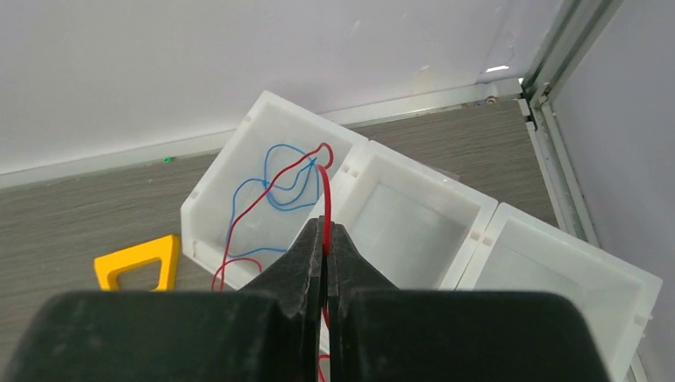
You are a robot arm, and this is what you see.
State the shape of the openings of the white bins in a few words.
Roughly rectangular
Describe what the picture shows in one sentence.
A dark gripper holds a red cable above a row of white bins, one with a blue cable in it, with a yellow object lying nearby on a grey-brown surface.
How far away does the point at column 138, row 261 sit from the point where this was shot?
Approximately 40.9 cm
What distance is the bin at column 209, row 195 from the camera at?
Approximately 35.9 cm
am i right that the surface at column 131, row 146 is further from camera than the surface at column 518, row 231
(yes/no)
Yes
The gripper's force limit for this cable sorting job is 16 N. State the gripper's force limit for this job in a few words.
16 N
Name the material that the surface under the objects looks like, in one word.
Wood
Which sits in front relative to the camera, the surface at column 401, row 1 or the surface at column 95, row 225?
The surface at column 401, row 1
